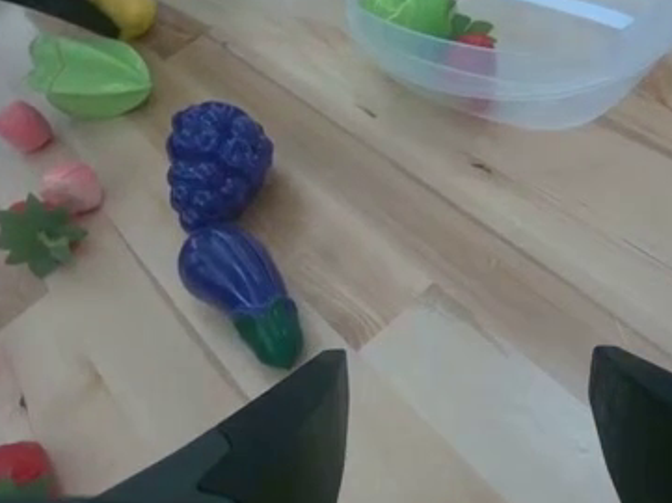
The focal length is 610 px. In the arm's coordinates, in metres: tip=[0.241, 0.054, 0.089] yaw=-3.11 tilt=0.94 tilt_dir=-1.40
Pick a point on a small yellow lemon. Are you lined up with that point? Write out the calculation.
Small yellow lemon: at (123, 4)
Going straight down, the gripper lands at: (509, 498)
Gap right in the image ~ -0.219 m
Gap up in the image ~ 0.304 m
Image right, in the arm's axes = (cos(yaw), sin(yaw)) = (cos(-3.11), sin(-3.11)) = (-1.000, -0.032)
Image up, in the arm's axes = (-sin(yaw), cos(yaw)) = (0.032, -1.000)
Move = gap right * image right + gap up * image up = -0.219 * (-1.000, -0.032) + 0.304 * (0.032, -1.000) = (0.229, -0.297) m
Target = tip + move = (0.241, 0.054) + (0.229, -0.297) = (0.470, -0.243) m
Distance to move = sqrt(0.229**2 + (-0.297)**2) = 0.375 m
Lined up (within 0.02 m)? 0.375 >= 0.02, so no
